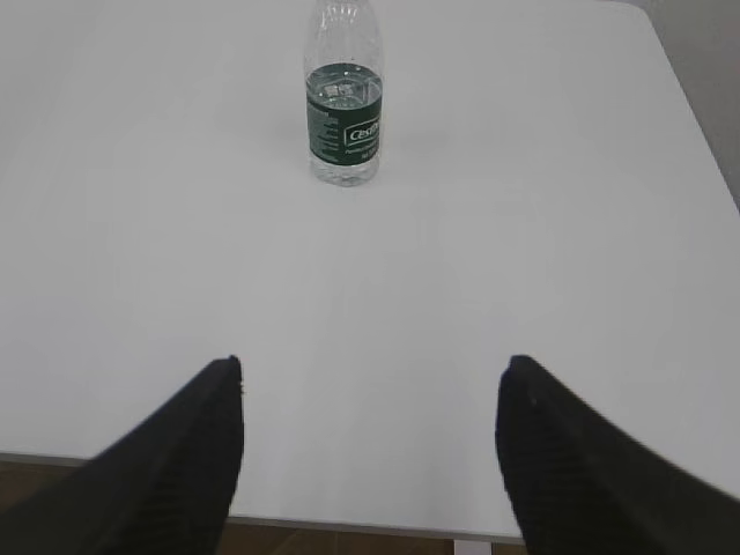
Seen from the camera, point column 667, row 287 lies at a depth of 419 mm.
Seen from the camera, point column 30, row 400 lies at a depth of 346 mm.
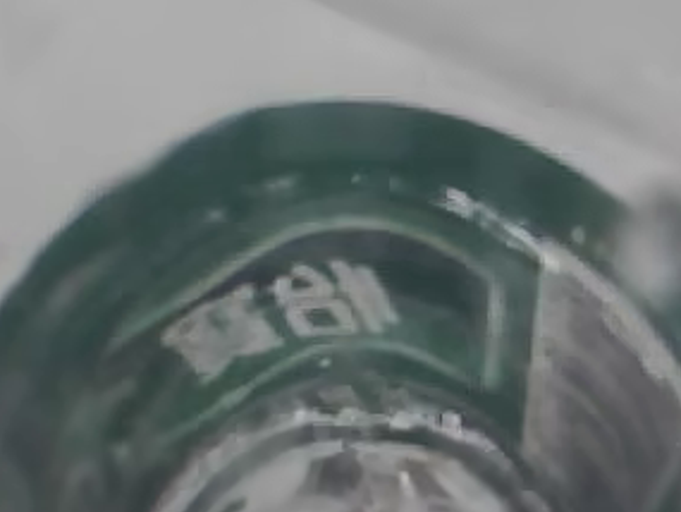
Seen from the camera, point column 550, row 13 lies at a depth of 515 mm.
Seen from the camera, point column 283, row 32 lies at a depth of 539 mm.
